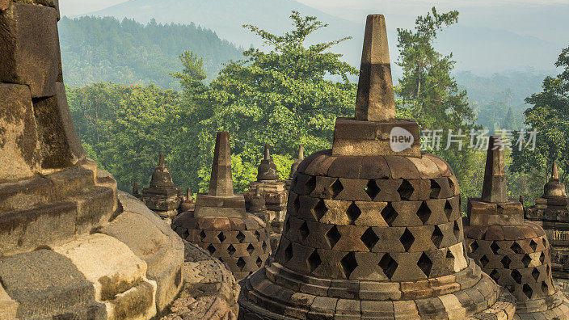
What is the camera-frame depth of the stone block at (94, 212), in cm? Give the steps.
Edges: (94, 186), (94, 229)
Physical size across the line of sight ≈ 21.9 cm
Size in pixels = 229 − 186 = 43 px
Focal length ≈ 640 px
Distance from the camera = focal length × physical size ÷ size in pixels = 640 × 21.9 ÷ 43 = 326.0 cm
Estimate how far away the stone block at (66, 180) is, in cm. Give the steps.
Edges: (52, 186), (93, 175)
Physical size across the line of sight ≈ 21.3 cm
Size in pixels = √((93 − 52)² + (186 − 175)²) = 42 px
Distance from the camera = focal length × physical size ÷ size in pixels = 640 × 21.3 ÷ 42 = 324.6 cm
